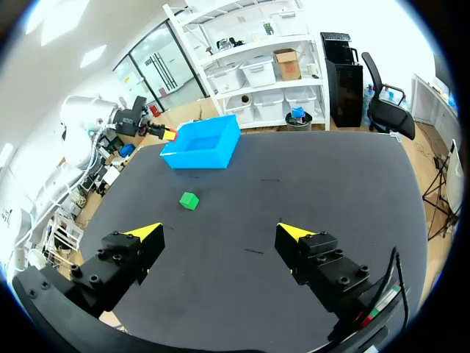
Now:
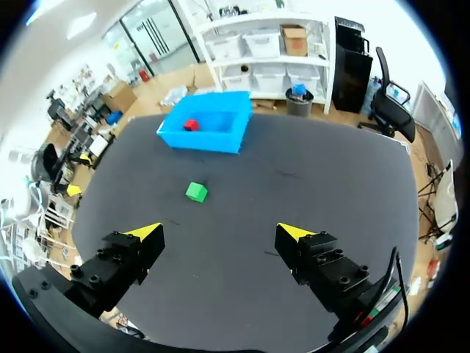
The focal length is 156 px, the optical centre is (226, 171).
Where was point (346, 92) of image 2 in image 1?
[344, 107]
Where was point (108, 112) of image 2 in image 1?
[120, 144]
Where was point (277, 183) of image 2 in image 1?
[260, 188]
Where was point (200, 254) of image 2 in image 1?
[189, 254]
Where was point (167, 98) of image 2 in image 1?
hidden
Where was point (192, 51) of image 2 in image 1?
[198, 86]
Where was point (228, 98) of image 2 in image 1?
[220, 123]
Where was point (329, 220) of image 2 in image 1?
[314, 216]
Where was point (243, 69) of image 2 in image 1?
[244, 100]
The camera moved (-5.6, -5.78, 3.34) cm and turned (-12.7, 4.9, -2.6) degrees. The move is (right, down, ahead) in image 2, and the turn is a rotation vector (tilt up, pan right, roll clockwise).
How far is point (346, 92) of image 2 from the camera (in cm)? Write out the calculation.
In image 1: (344, 107)
Lens distortion: too large to triangulate
Estimated depth ≈ 103.9 cm
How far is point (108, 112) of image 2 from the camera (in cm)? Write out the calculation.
In image 1: (120, 144)
Lens distortion: too large to triangulate
Estimated depth ≈ 299.9 cm
